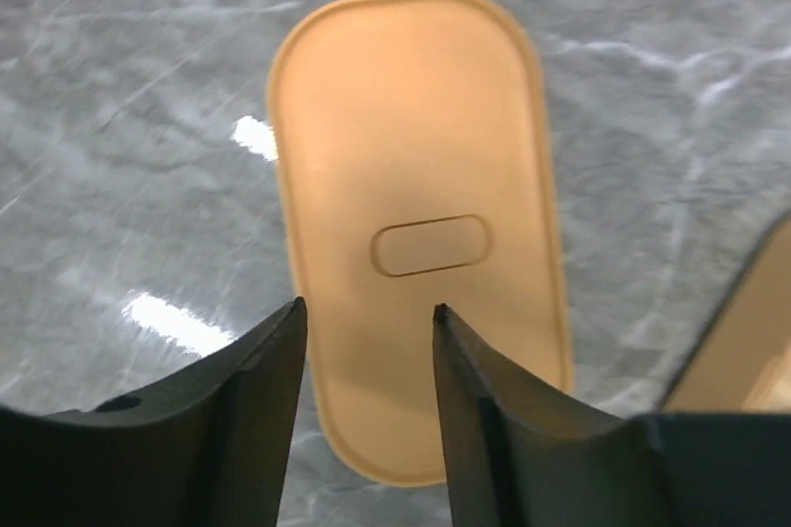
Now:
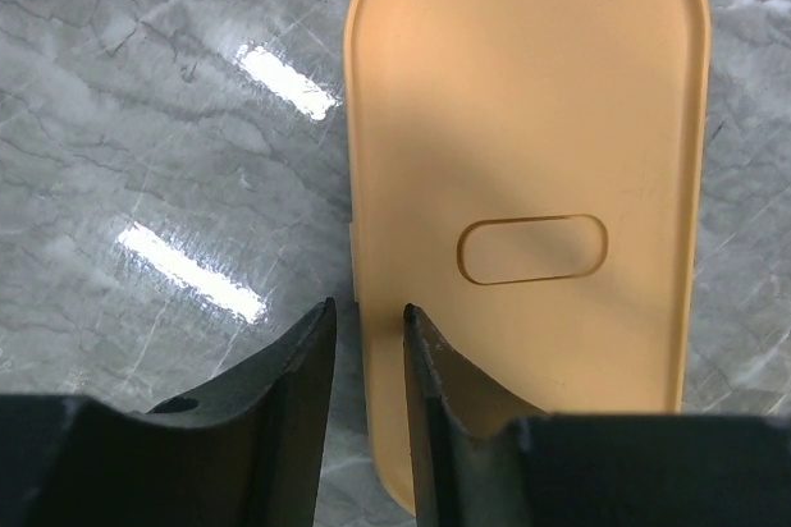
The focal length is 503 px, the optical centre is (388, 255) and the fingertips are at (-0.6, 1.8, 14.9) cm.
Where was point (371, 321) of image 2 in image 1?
[314, 317]
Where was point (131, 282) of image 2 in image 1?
[123, 299]
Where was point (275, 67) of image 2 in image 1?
[223, 127]
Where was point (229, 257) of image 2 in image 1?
[197, 274]
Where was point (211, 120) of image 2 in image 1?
[177, 170]
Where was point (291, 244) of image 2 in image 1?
[244, 259]
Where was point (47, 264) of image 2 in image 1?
[60, 289]
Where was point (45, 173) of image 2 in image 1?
[57, 220]
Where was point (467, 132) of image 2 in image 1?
[370, 160]
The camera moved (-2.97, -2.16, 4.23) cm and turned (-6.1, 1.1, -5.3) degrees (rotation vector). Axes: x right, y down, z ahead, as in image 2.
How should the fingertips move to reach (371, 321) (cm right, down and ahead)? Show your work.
In image 1: (314, 317)
Lens distortion: small
With the camera's turn undone = (314, 317) rotated by (6.1, -1.1, 5.3) degrees = (302, 256)
Shift in x = 302 - 371 = -69 px
Pixels from centre = 302 - 388 = -86 px
Depth = (focal length * move right - pixels from centre * move ahead) / shift = (503 * (-2.97) - (-86) * 4.23) / (-69) = (-1493.91 - (-363.78)) / (-69) = -1130.13 / (-69) = 16.4 cm
Right of the camera = (x - centre x) * depth / focal length = (371 - 388) * 16.4 / 503 = -0.6 cm
Down from the camera = (y - centre y) * depth / focal length = (321 - 255) * 16.4 / 503 = 2.2 cm
Offset = (right, down, depth) - fingertips = (-0.6, 2.2, 16.4) - (-0.6, 1.8, 14.9) = (0.0, 0.4, 1.5) cm
Is that point where the fingertips would close? maybe
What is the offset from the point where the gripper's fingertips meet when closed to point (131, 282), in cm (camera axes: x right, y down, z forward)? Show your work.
In image 1: (123, 299)
Lens distortion: small
With the camera's turn undone = (123, 299) rotated by (6.1, -1.1, 5.3) degrees = (110, 220)
Shift in y = 220 - 282 = -62 px
Pixels from centre = 220 - 255 = -35 px
Depth = (focal length * move down - pixels from centre * move ahead) / shift = (503 * (-2.16) - (-35) * 4.23) / (-62) = (-1086.48 - (-148.05)) / (-62) = -938.43 / (-62) = 15.1 cm
Right of the camera = (x - centre x) * depth / focal length = (131 - 388) * 15.1 / 503 = -7.7 cm
Down from the camera = (y - centre y) * depth / focal length = (282 - 255) * 15.1 / 503 = 0.8 cm
Offset = (right, down, depth) - fingertips = (-7.7, 0.8, 15.1) - (-0.6, 1.8, 14.9) = (-7.1, -1.0, 0.2) cm
Is that point where the fingertips would close? no
